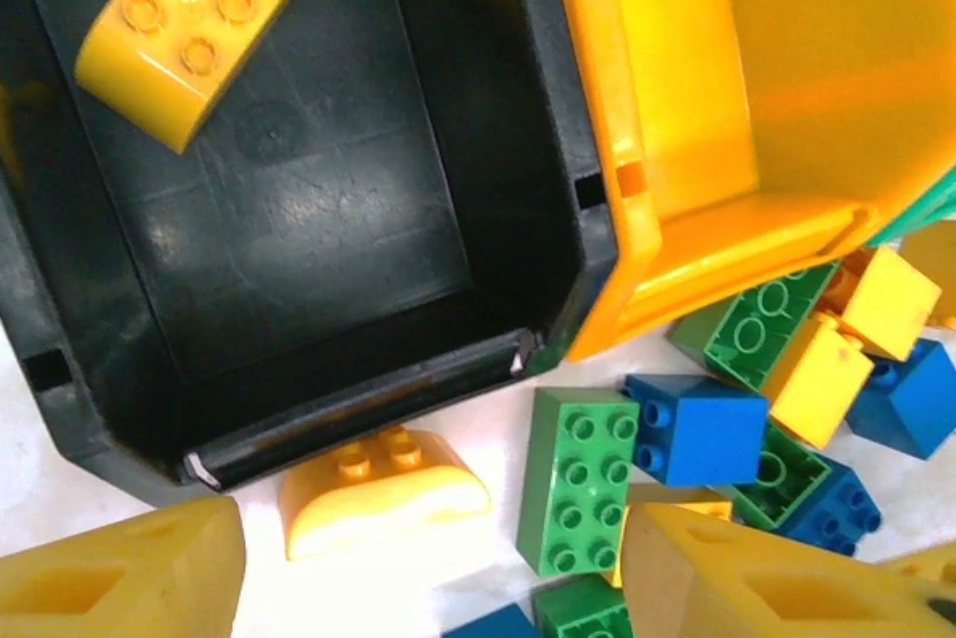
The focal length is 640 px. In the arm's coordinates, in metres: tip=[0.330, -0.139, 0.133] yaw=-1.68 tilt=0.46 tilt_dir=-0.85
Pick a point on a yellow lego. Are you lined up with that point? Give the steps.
Yellow lego: at (186, 16)
Where the gripper would land: (341, 400)
Offset right in the image ~ -0.035 m
Offset up in the image ~ 0.097 m
Image right, in the arm's axes = (cos(yaw), sin(yaw)) = (cos(-1.68), sin(-1.68)) = (-0.109, -0.994)
Image up, in the arm's axes = (-sin(yaw), cos(yaw)) = (0.994, -0.109)
Move = offset right * image right + offset up * image up = -0.035 * (-0.109, -0.994) + 0.097 * (0.994, -0.109) = (0.100, 0.024) m
Target = tip + move = (0.330, -0.139) + (0.100, 0.024) = (0.430, -0.115) m
Length of the move = sqrt(0.100**2 + 0.024**2) = 0.103 m
Lined up (within 0.02 m)? 0.103 >= 0.02, so no
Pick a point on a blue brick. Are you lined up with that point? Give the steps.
Blue brick: at (703, 425)
Where the gripper would land: (341, 400)
Offset right in the image ~ 0.127 m
Offset up in the image ~ -0.023 m
Image right, in the arm's axes = (cos(yaw), sin(yaw)) = (cos(-1.68), sin(-1.68)) = (-0.109, -0.994)
Image up, in the arm's axes = (-sin(yaw), cos(yaw)) = (0.994, -0.109)
Move = offset right * image right + offset up * image up = 0.127 * (-0.109, -0.994) + (-0.023) * (0.994, -0.109) = (-0.037, -0.124) m
Target = tip + move = (0.330, -0.139) + (-0.037, -0.124) = (0.293, -0.263) m
Length of the move = sqrt((-0.037)**2 + (-0.124)**2) = 0.129 m
Lined up (within 0.02 m)? 0.129 >= 0.02, so no
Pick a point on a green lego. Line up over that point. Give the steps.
Green lego: at (585, 428)
Where the gripper would land: (341, 400)
Offset right in the image ~ 0.088 m
Offset up in the image ~ -0.025 m
Image right, in the arm's axes = (cos(yaw), sin(yaw)) = (cos(-1.68), sin(-1.68)) = (-0.109, -0.994)
Image up, in the arm's axes = (-sin(yaw), cos(yaw)) = (0.994, -0.109)
Move = offset right * image right + offset up * image up = 0.088 * (-0.109, -0.994) + (-0.025) * (0.994, -0.109) = (-0.034, -0.085) m
Target = tip + move = (0.330, -0.139) + (-0.034, -0.085) = (0.296, -0.224) m
Length of the move = sqrt((-0.034)**2 + (-0.085)**2) = 0.092 m
Lined up already (within 0.02 m)? 0.092 >= 0.02, so no
